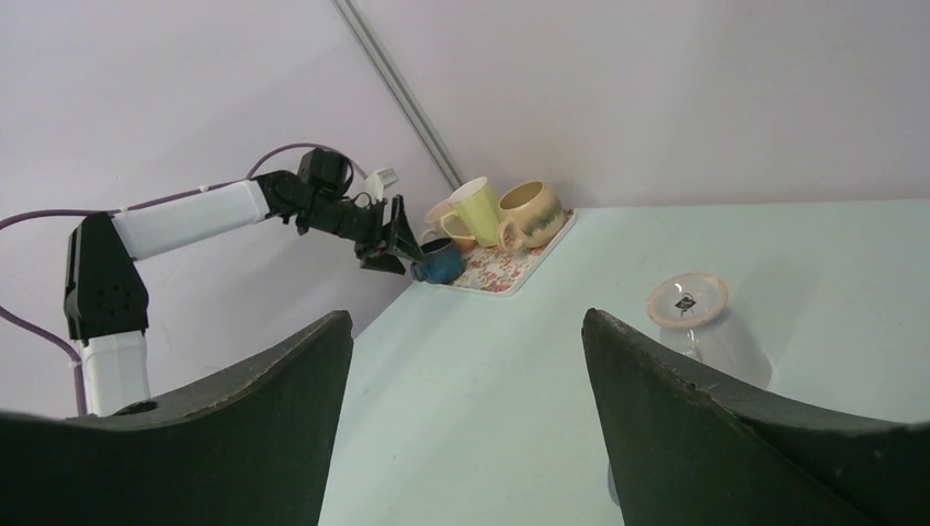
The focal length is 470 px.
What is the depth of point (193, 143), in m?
0.78
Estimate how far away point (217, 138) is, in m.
0.80
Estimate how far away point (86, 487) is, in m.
0.05
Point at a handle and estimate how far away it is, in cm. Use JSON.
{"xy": [508, 221], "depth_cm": 76.2}
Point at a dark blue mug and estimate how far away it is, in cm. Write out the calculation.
Location: (440, 269)
Opposite edges: (410, 268), (461, 256)
Size in pixels = √((461 − 410)² + (268 − 256)²) = 52 px
Actual size ≈ 9.5 cm
Distance from the camera = focal length × actual size / size in pixels = 470 × 9.5 / 52 = 85.9 cm
